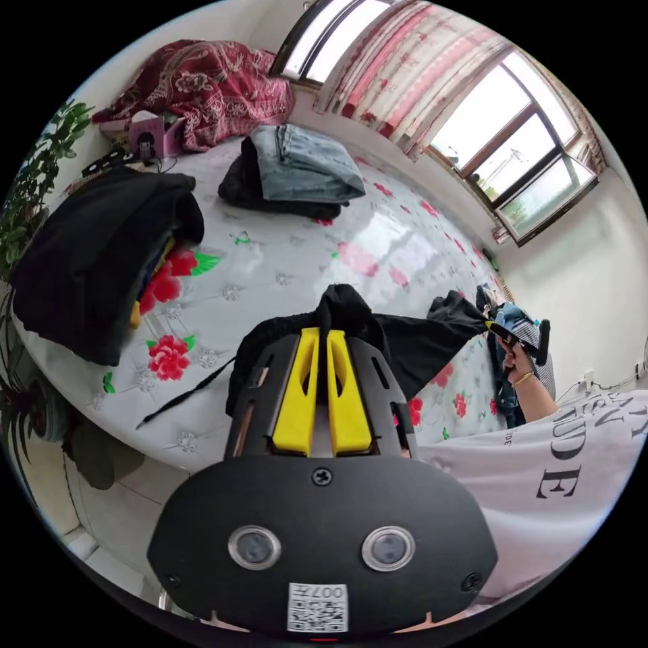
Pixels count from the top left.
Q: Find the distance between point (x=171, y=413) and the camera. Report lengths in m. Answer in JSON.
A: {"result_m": 0.260}
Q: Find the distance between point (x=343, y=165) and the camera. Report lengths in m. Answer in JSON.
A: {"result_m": 0.493}
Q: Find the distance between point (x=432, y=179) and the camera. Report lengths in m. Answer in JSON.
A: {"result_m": 1.424}
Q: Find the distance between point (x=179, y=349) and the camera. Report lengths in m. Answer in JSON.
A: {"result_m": 0.316}
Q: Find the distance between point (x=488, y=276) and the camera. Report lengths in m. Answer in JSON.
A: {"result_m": 1.519}
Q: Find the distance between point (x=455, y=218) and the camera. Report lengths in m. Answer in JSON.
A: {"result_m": 1.724}
